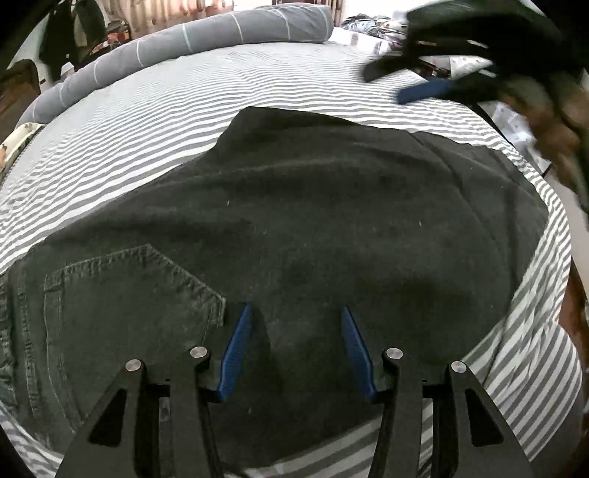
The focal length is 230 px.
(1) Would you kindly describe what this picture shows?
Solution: A pair of dark trousers lies on a striped bed, with black, blue-padded gripper fingers at the bottom of the view and another gripper blurred at the upper right.
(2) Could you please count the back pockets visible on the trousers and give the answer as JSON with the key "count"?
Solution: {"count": 1}
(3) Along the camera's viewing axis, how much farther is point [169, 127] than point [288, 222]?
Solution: About 7.3 cm.
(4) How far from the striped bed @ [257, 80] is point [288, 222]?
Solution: 31.3 cm
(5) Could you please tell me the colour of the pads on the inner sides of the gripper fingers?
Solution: Blue
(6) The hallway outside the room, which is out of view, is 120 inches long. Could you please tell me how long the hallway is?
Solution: The hallway is 120 inches long.
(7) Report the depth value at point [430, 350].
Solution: 10.9 cm, roughly.
